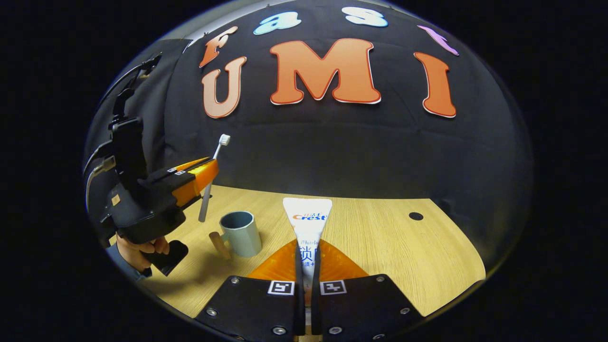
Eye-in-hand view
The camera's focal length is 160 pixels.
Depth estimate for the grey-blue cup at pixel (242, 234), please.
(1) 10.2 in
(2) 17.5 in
(1)
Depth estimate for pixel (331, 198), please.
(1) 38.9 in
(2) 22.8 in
(2)
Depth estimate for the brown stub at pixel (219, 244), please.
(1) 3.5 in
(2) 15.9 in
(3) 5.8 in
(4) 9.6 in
(4)
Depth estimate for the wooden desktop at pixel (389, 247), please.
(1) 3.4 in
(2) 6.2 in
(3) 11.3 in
(3)
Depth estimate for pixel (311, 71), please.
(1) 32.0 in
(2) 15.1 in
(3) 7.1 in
(2)
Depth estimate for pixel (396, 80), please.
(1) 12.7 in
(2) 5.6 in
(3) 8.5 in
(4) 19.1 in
(1)
